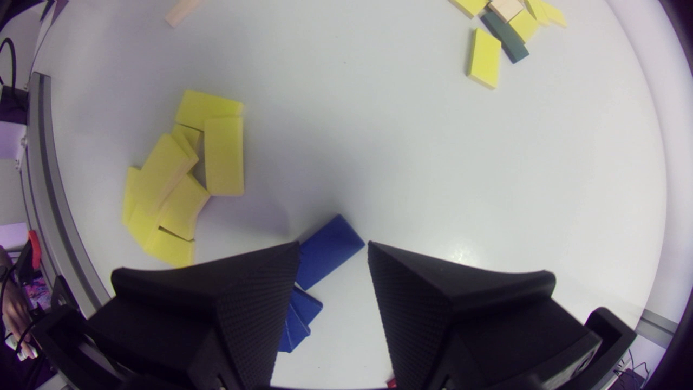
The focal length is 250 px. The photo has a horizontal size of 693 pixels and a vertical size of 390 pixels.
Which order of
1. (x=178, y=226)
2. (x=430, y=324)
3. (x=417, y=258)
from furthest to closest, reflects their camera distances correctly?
(x=178, y=226)
(x=417, y=258)
(x=430, y=324)

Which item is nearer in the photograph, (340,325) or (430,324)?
(430,324)

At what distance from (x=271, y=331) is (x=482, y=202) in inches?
5.30

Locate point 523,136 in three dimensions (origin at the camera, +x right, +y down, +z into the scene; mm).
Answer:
(126, -32, 131)

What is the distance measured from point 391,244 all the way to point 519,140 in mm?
111

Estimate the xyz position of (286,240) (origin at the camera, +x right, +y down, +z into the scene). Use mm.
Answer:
(-28, 31, 131)

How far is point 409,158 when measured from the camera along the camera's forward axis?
13.0 centimetres

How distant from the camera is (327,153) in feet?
0.426

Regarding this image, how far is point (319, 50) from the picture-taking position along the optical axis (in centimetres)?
12.9

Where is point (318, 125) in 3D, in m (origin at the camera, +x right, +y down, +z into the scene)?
(-0.010, -0.030, 0.129)

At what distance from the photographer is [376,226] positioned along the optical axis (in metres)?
0.131

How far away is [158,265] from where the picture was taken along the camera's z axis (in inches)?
5.13

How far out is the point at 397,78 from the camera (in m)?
0.129

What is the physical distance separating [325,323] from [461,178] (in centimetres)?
11.7

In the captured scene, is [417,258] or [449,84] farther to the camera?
[449,84]

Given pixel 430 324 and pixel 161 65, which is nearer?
pixel 430 324

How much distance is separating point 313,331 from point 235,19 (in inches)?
8.11

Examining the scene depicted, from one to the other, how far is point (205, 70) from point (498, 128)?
0.188 metres

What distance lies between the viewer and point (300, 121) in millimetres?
129

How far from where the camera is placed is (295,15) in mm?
128

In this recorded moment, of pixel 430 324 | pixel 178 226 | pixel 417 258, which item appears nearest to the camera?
pixel 430 324

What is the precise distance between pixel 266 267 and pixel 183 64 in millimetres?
140

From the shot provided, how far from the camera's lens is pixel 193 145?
0.123 metres
